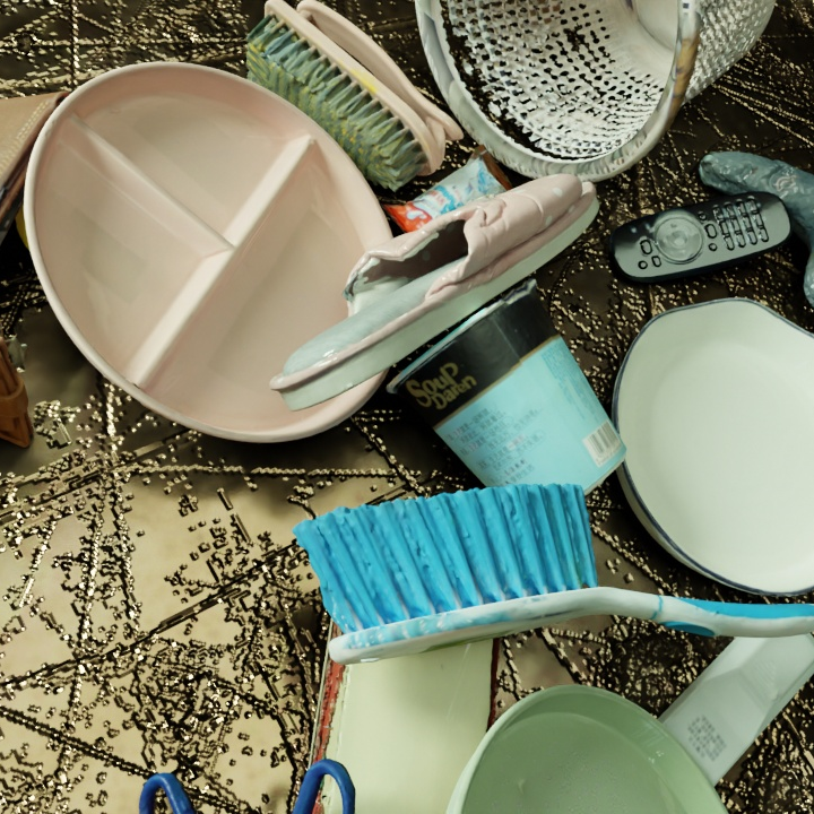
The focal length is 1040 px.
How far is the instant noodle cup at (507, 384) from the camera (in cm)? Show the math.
Edges: (475, 312), (589, 491)
Actual size ≈ 12.7 cm
Size in the image = √((589 - 475)² + (491 - 312)²) = 212 px
Distance = focal length × actual size / size in the image = 1040 × 12.7 / 212 = 62.3 cm
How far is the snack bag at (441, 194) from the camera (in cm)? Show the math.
Edges: (396, 224), (500, 166)
Actual size ≈ 8.1 cm
Size in the image = √((500 - 396)² + (224 - 166)²) = 119 px
Distance = focal length × actual size / size in the image = 1040 × 8.1 / 119 = 70.8 cm
